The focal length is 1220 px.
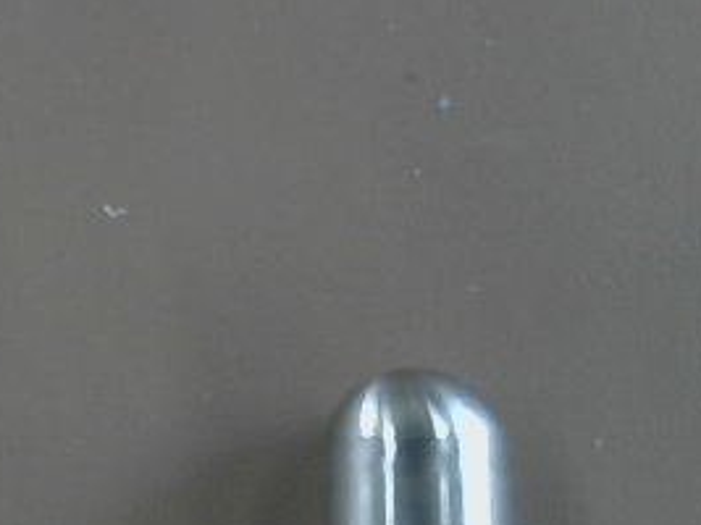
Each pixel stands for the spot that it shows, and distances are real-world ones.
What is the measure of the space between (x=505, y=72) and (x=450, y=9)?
1.3cm

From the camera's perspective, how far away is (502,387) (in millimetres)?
180

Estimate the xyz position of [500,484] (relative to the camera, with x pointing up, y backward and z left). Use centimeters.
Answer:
(-3.1, -17.7, -2.1)

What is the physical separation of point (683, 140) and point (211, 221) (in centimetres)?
7.0

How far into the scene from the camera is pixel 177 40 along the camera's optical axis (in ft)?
0.598

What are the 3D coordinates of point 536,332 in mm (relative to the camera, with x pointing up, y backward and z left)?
(-10, -181, -27)

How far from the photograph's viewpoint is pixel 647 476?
18.0 cm

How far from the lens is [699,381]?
0.594 ft

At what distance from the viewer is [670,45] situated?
0.607 ft

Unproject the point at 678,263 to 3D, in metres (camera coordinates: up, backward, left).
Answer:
(0.000, -0.182, -0.047)

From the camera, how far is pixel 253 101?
0.597ft

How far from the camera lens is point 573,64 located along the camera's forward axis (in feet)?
0.604

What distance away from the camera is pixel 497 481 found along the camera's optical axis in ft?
0.580

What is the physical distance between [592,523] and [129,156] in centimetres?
8.5

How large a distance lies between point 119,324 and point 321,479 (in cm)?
3.7

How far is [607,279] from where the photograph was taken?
0.596 ft

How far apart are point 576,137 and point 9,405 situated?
92 millimetres

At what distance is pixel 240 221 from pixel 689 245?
65 millimetres
